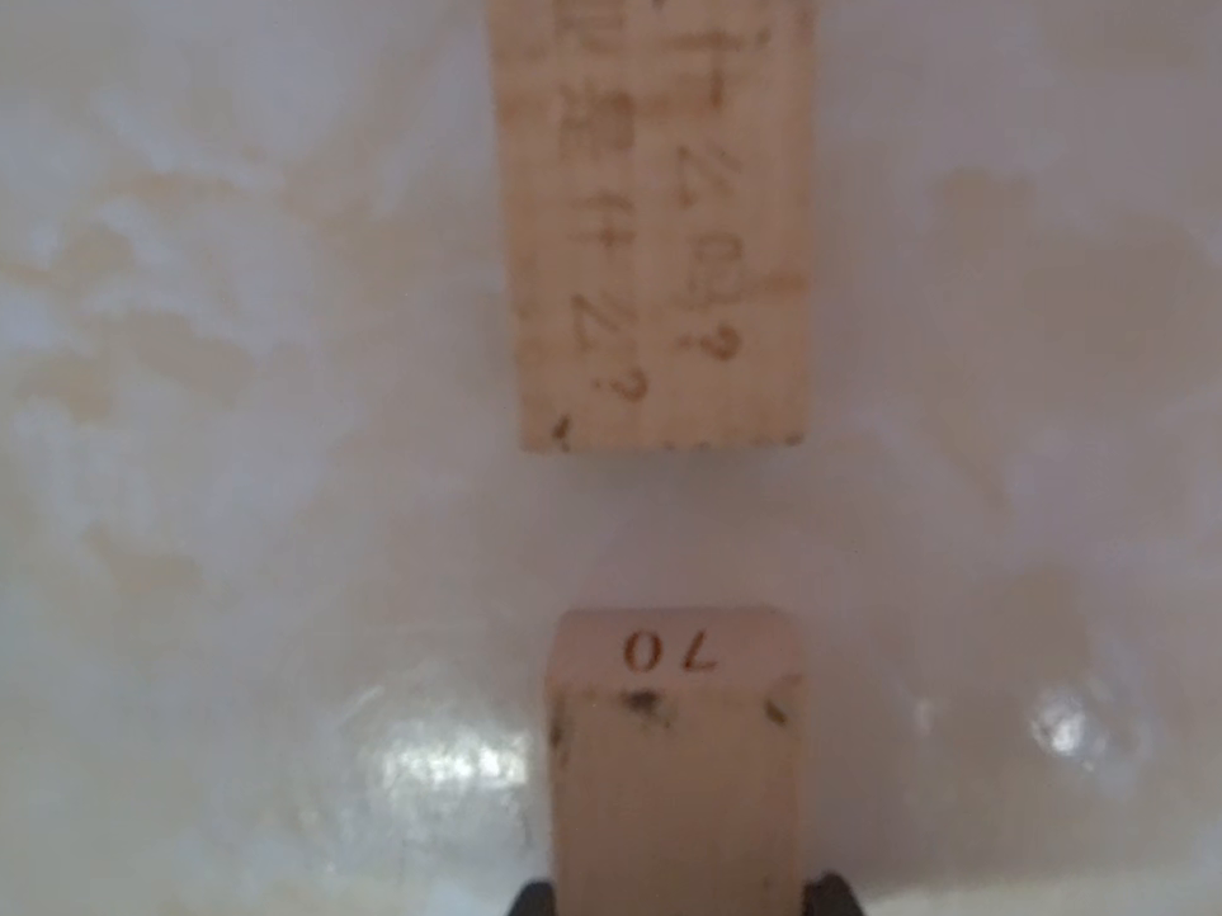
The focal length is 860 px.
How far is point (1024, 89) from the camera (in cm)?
7.7
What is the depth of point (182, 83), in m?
0.08
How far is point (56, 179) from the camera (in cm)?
8.1
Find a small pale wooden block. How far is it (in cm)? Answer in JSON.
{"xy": [674, 688], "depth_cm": 7.6}
